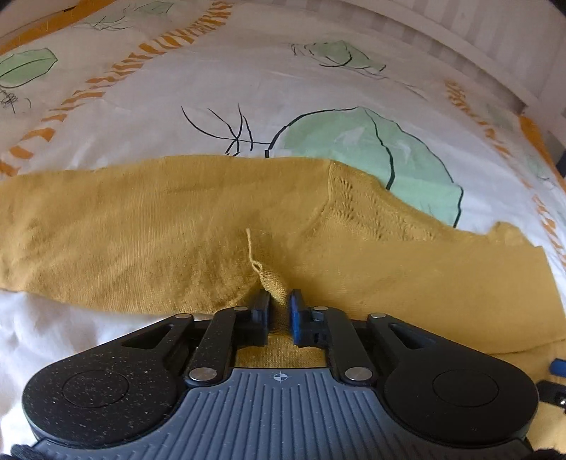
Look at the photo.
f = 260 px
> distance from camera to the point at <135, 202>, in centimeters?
16.9 cm from the camera.
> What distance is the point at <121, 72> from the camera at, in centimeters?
Around 32.0 cm.
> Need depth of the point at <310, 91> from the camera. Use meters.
0.362 m or so.
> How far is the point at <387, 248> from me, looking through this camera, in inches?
Approximately 7.7 in.
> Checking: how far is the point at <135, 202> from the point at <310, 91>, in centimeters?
About 31.7 cm, straight-line.
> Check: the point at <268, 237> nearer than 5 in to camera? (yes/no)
No
